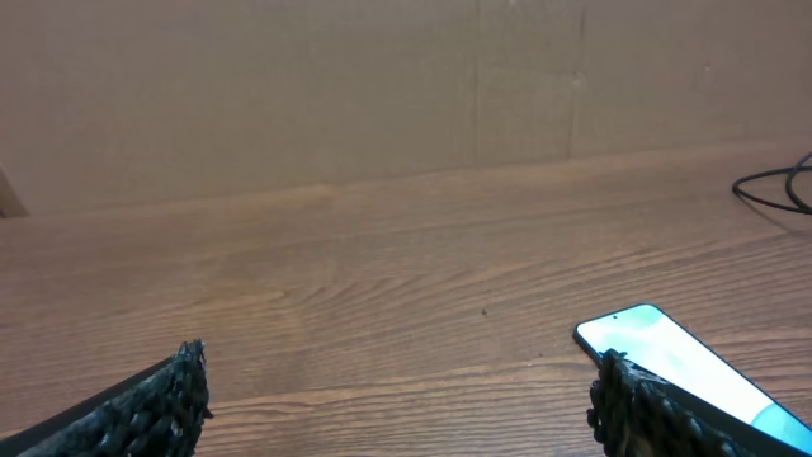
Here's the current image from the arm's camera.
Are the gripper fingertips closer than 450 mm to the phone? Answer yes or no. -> Yes
